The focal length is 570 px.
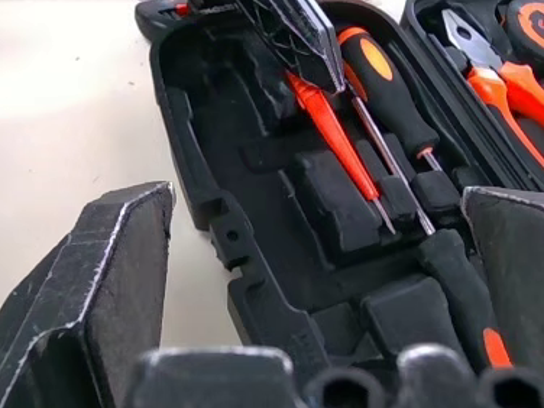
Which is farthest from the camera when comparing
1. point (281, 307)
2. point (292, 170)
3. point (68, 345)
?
point (292, 170)

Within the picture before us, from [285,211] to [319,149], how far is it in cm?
3.8

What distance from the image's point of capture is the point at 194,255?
235 mm

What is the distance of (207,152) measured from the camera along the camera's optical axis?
0.257 m

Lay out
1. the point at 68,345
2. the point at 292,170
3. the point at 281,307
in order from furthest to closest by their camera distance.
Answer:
1. the point at 292,170
2. the point at 281,307
3. the point at 68,345

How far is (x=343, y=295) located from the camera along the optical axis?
232 mm

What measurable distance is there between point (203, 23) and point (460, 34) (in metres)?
0.147

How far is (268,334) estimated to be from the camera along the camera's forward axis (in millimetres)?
205

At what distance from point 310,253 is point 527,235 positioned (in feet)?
0.532

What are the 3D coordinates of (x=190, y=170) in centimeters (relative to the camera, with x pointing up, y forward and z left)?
(1.4, 23.6, 3.4)

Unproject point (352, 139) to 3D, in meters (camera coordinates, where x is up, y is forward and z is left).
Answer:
(0.031, 0.268, -0.038)

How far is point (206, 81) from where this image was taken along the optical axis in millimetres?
277

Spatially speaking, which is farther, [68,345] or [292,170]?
[292,170]

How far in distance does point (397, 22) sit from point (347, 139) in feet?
0.276

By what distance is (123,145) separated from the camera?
260mm

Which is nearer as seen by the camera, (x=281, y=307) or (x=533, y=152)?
(x=281, y=307)

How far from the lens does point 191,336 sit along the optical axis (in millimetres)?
216

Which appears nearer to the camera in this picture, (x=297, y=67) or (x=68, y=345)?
(x=68, y=345)

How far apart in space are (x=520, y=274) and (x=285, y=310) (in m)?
0.132

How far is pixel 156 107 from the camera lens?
0.908ft

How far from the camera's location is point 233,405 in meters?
0.053

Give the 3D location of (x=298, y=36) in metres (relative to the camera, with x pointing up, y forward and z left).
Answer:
(0.074, 0.248, -0.012)

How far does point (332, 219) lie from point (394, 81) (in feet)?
0.276
